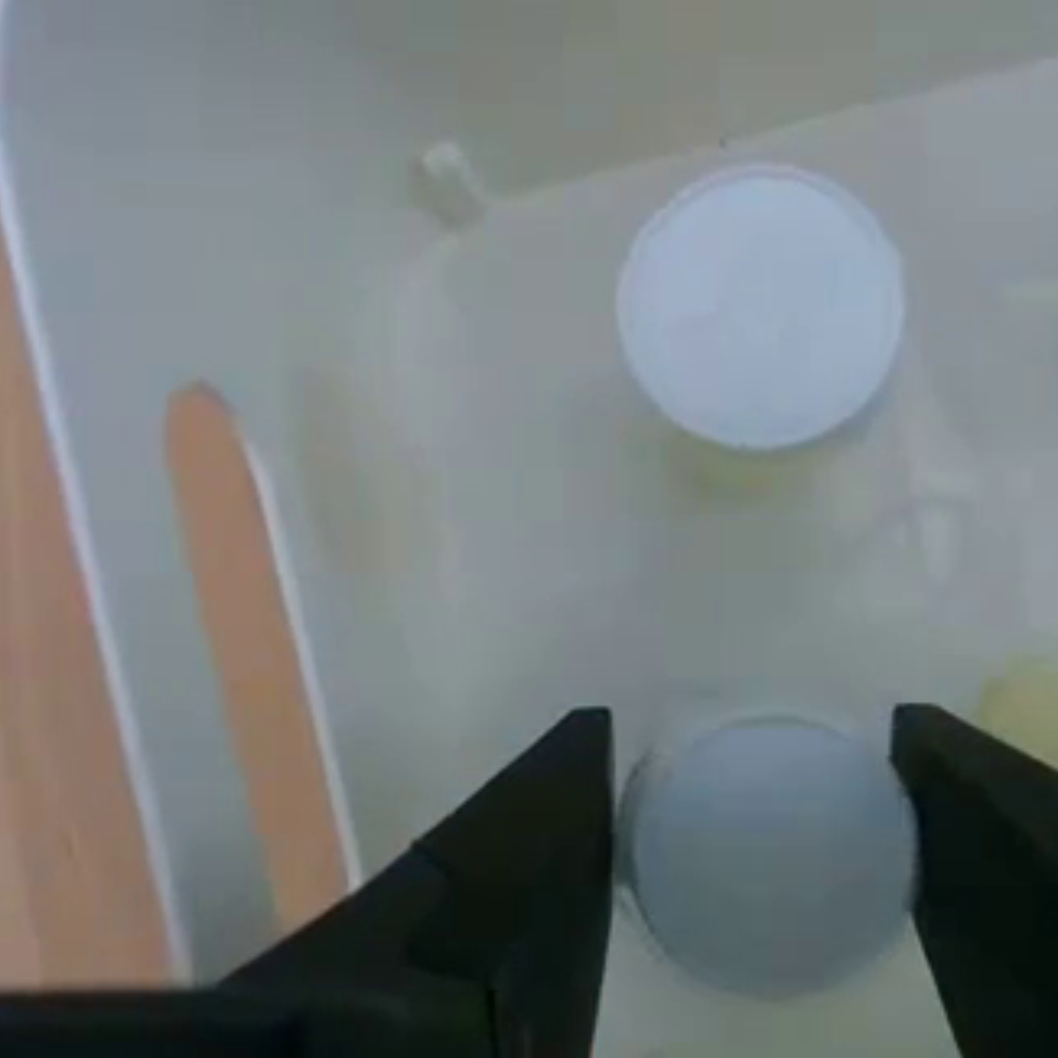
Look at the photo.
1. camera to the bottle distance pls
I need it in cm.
9.1
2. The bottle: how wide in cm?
2.5
